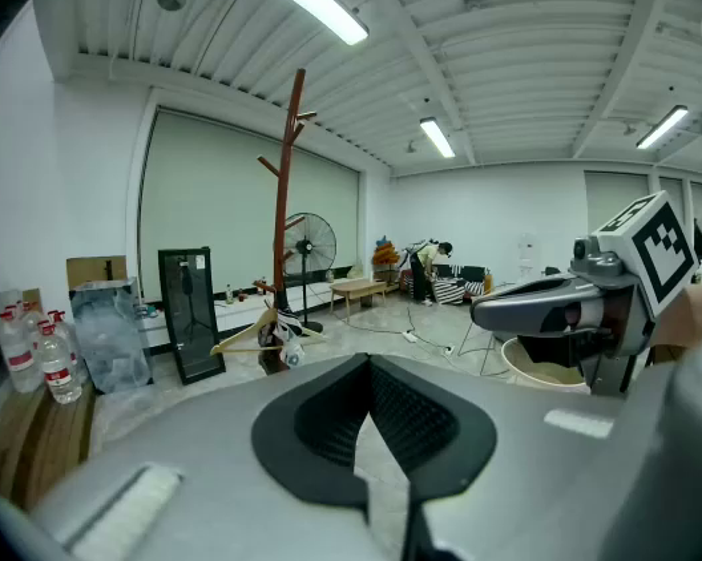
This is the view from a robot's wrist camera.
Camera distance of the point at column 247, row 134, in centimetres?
approximately 203.9 centimetres
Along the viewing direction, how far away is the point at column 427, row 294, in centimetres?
approximately 352.0 centimetres
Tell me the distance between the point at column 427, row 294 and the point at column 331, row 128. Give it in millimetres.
approximately 3237 millimetres
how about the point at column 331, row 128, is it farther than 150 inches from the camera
no
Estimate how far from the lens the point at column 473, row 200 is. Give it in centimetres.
approximately 317.3 centimetres
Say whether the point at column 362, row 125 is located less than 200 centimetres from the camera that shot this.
no
